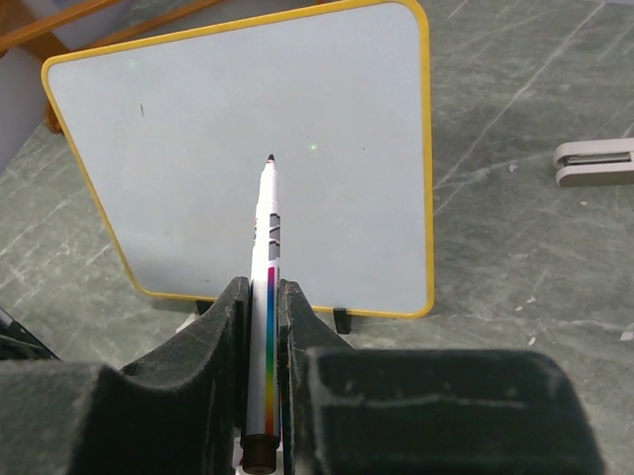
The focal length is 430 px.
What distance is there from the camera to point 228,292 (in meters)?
0.130

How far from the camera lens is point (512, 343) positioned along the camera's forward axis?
41.9 cm

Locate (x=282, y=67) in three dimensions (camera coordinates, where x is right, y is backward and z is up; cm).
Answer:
(-2.6, -32.3, 12.8)

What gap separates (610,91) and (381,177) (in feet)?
1.076

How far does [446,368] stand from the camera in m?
0.034

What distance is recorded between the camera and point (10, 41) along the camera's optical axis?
23.00 inches

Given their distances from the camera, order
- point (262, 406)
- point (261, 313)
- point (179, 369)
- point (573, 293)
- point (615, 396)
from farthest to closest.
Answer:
point (573, 293) > point (615, 396) > point (261, 313) > point (262, 406) > point (179, 369)

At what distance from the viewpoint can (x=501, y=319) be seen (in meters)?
0.430

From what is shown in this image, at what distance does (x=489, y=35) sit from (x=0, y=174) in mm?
816

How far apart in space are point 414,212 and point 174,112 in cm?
22.3

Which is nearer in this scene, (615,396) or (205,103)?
(205,103)

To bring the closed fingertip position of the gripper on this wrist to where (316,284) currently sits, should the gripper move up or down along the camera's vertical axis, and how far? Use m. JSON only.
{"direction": "down", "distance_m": 0.029}

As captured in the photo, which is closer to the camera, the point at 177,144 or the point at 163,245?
the point at 177,144

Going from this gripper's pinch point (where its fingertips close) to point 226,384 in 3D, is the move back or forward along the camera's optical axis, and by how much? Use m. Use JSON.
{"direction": "back", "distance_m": 0.062}

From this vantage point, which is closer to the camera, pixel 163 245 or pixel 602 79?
pixel 163 245

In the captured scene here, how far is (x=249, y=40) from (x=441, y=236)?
285 millimetres

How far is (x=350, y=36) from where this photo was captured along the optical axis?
299mm

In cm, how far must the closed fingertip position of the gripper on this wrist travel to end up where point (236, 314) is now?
3.8

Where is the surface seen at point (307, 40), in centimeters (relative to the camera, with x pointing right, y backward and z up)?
(-0.7, -30.7, 14.2)

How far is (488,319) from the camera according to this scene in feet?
1.418

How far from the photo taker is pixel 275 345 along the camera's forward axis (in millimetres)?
124

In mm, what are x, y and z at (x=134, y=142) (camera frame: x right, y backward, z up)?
(-175, -397, 90)

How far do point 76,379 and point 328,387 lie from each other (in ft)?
0.066

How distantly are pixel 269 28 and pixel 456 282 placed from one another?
303 millimetres

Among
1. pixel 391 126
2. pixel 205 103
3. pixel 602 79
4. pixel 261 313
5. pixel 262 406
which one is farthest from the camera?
pixel 602 79

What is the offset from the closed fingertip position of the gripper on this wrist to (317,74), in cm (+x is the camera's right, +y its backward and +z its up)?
(1.7, -17.1, 13.9)

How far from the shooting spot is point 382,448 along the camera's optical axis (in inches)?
1.19
